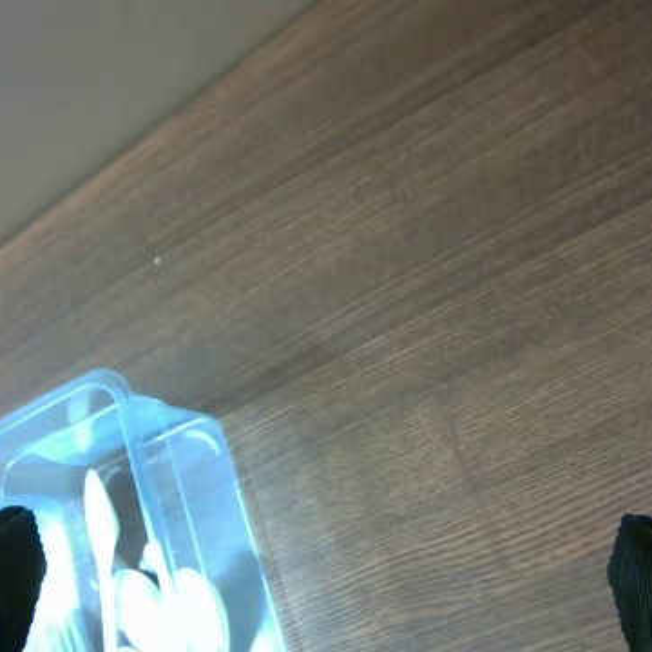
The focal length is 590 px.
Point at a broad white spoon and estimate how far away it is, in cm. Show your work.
Location: (96, 500)
Opposite edges: (94, 469), (115, 616)
Size in the image = sqrt((115 - 94)^2 + (616 - 469)^2) = 148 px
Actual size ≈ 9.2 cm
Depth = focal length * actual size / size in the image = 590 * 9.2 / 148 = 36.7 cm
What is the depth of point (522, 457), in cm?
29.5
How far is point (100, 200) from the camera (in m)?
0.456
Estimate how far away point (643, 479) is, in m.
0.272
